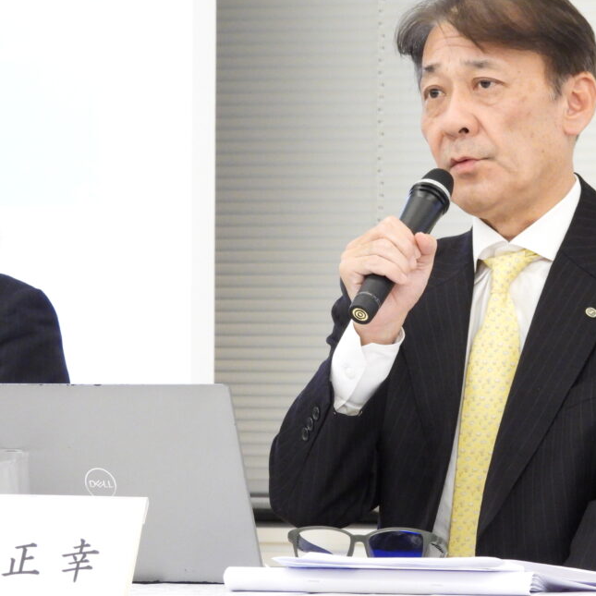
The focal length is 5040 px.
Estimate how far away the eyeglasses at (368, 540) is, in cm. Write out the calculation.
Edge pixels: (289, 541), (443, 543)
Actual size: about 15.1 cm
Size in the image = sqrt((443 - 289)^2 + (543 - 541)^2) = 154 px
Depth = focal length * actual size / size in the image = 5040 * 15.1 / 154 = 494.2 cm
